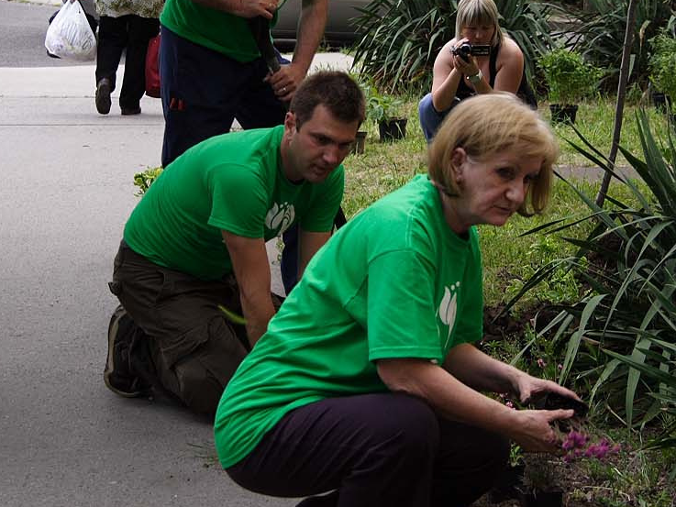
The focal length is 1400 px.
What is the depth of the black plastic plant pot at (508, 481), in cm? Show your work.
Edges: (509, 464), (509, 500)
Real size ≈ 10.1 cm
Size in pixels = 500 − 464 = 36 px
Distance = focal length × real size / size in pixels = 1400 × 10.1 / 36 = 392.8 cm
